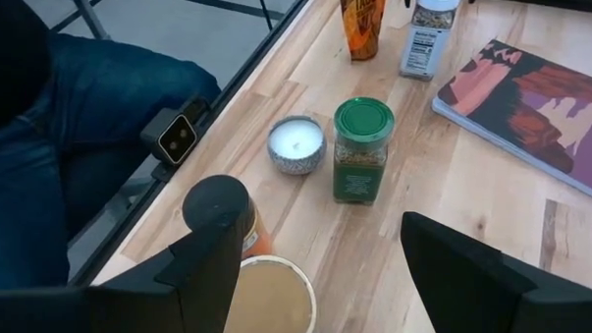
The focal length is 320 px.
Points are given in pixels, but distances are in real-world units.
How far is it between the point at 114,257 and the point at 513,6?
2.021 feet

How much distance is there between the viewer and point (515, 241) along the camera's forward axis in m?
0.28

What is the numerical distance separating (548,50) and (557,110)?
11.4 centimetres

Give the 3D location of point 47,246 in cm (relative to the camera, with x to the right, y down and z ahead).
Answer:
(-46.6, 14.9, 58.7)

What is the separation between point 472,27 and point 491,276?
1.607 ft

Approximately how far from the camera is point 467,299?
0.237 feet

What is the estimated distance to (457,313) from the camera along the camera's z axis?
0.08m

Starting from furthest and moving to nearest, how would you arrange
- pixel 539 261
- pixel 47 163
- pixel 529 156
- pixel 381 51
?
pixel 47 163, pixel 381 51, pixel 529 156, pixel 539 261

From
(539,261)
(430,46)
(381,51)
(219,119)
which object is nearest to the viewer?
(539,261)

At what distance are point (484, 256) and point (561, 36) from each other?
505 millimetres

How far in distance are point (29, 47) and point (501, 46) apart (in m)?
0.77

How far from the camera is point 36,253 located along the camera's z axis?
1.849ft

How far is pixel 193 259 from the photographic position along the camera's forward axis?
6.8cm

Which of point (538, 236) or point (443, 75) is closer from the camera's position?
point (538, 236)

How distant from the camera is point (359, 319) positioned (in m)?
0.26

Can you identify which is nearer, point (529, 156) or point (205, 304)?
point (205, 304)

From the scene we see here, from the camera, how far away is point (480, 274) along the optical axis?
0.07 metres

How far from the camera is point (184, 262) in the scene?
0.07 metres

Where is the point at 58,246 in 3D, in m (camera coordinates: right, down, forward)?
(-0.460, 0.154, 0.606)

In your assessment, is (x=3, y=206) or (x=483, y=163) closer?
(x=483, y=163)

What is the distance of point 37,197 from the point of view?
23.46 inches

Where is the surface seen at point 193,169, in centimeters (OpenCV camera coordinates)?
(-11.6, 0.3, 36.0)

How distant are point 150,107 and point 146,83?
0.05m
